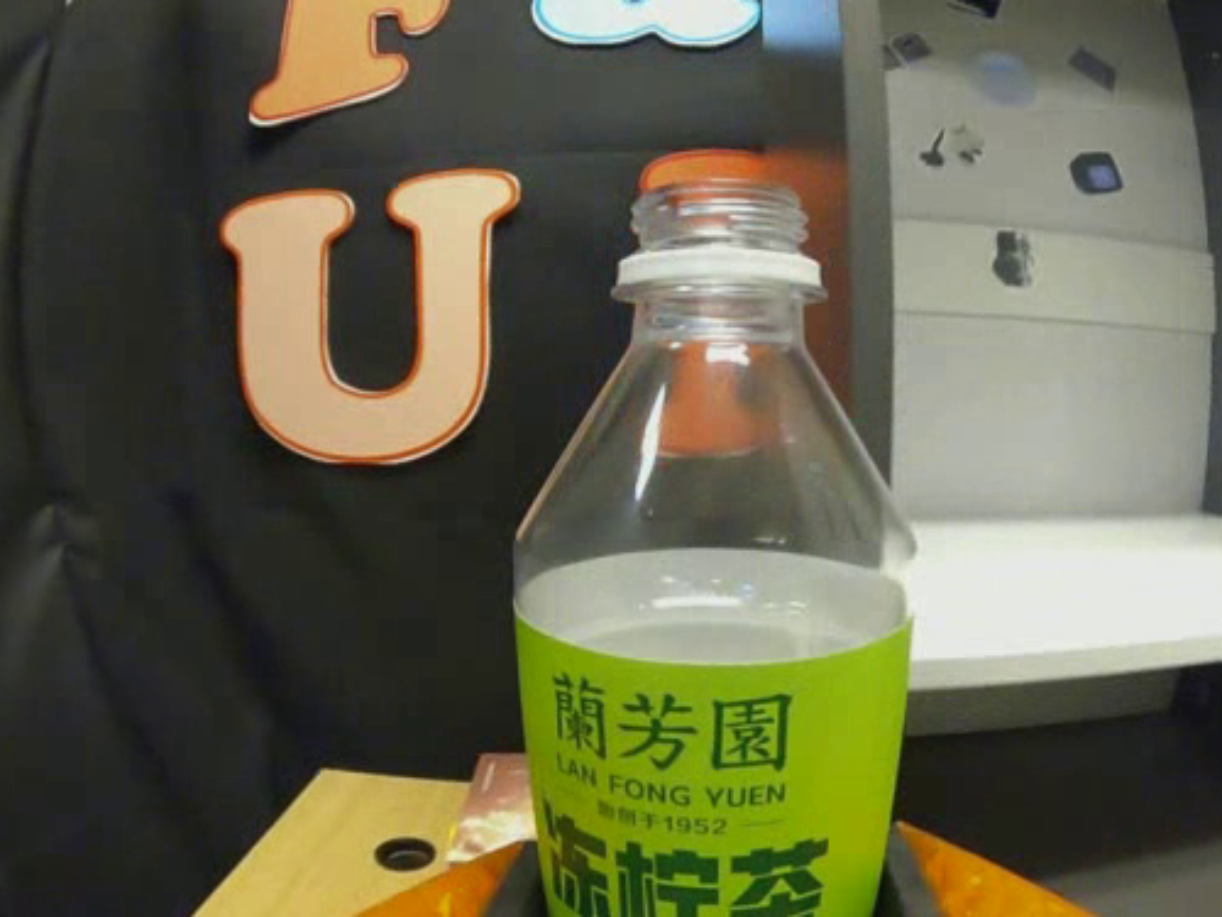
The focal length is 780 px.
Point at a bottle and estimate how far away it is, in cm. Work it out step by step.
Pixel: (717, 539)
Edges: (519, 656), (907, 656)
Apparent span = 907 - 519 = 388 px
Actual span ~ 5.5 cm
Distance from the camera = focal length * actual span / apparent span = 780 * 5.5 / 388 = 11.1 cm
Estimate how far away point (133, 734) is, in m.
0.709
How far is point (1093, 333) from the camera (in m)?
0.548
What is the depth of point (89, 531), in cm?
68.5
